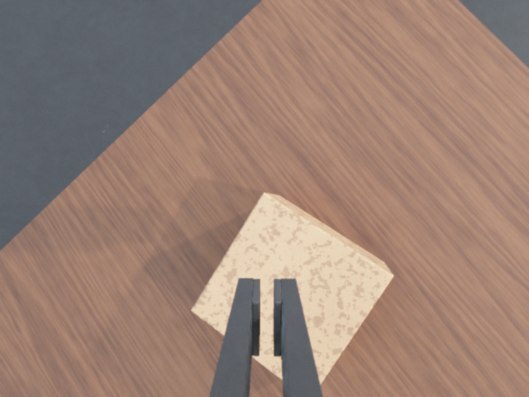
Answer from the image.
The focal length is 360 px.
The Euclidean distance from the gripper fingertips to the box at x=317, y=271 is 4.5 cm.
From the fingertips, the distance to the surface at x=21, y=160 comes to 22.7 cm.
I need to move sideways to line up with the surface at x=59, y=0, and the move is 14.8 cm to the left.
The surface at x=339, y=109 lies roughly 12.7 cm from the fingertips.
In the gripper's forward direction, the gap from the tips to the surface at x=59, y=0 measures 16.7 cm.
